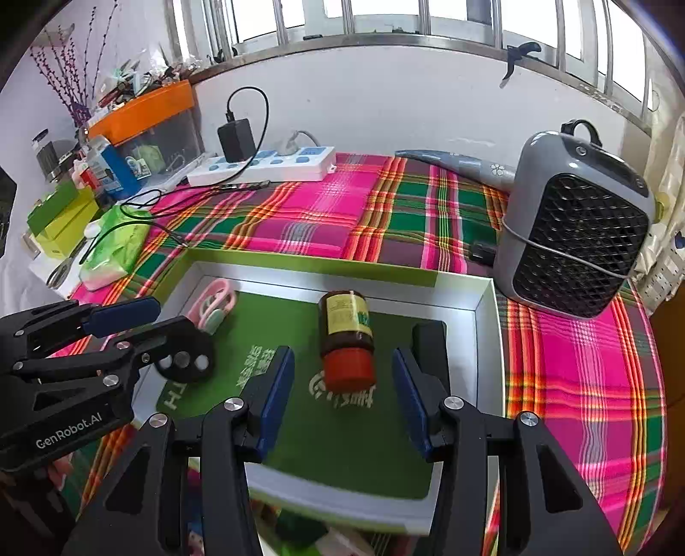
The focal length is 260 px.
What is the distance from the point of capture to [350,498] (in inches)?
4.16

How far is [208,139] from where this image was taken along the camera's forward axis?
536 millimetres

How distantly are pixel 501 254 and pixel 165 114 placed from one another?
0.630m

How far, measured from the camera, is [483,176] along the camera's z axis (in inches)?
11.39

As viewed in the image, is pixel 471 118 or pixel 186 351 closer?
pixel 186 351

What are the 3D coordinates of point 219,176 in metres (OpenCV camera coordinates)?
(-0.193, -0.175, 0.357)

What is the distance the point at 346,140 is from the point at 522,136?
0.363m

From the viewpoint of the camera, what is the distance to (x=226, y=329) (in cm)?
18.4

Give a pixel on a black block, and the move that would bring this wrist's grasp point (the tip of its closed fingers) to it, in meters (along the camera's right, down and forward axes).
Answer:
(430, 342), offset (0.048, -0.006, 0.008)

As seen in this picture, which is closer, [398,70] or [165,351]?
[165,351]

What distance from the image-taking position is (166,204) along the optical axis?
0.365 m

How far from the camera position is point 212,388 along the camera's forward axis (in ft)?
0.500

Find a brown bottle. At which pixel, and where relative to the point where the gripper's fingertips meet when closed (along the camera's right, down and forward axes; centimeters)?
(345, 325), offset (0.1, -1.6, 1.3)

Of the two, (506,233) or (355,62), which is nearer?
(506,233)

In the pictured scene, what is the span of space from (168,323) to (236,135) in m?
0.328

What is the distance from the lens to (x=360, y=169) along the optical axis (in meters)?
0.348

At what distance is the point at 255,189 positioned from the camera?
0.339 metres

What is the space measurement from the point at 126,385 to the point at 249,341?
0.106 meters

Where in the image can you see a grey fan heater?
[574, 231]

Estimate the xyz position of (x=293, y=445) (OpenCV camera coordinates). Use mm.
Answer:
(-27, 90, 128)
